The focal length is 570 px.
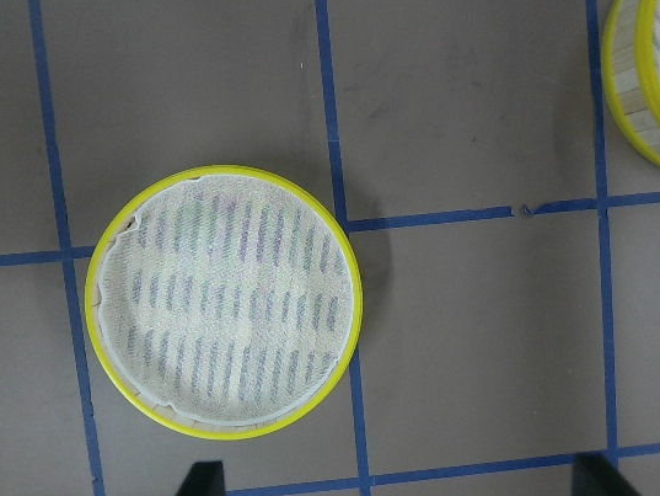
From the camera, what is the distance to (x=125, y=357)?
48.2cm

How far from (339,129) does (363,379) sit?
22.7cm

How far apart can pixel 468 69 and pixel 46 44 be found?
0.365 meters

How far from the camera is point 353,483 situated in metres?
0.530

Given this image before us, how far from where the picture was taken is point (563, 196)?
508 millimetres

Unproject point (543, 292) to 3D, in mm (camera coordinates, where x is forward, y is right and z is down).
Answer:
(515, 197, 41)

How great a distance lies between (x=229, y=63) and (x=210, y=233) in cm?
14.8

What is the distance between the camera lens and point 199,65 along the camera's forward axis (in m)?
0.498

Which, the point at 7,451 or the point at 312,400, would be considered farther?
the point at 7,451

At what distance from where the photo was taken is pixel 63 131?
1.651 feet

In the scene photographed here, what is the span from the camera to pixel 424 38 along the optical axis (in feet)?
1.627

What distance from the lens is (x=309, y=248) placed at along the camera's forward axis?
48.6 centimetres

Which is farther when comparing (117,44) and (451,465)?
(451,465)

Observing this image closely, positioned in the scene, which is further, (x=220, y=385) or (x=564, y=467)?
(x=564, y=467)

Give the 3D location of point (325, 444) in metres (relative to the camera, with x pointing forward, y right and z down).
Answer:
(0.527, -0.004, 0.183)

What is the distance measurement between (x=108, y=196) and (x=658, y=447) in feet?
1.842

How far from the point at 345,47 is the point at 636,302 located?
0.353 m

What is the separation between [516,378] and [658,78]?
292mm

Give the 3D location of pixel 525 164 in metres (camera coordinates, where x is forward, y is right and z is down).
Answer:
(0.506, 0.176, -0.075)

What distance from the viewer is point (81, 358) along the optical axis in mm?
520

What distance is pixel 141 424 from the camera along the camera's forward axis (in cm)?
52.5
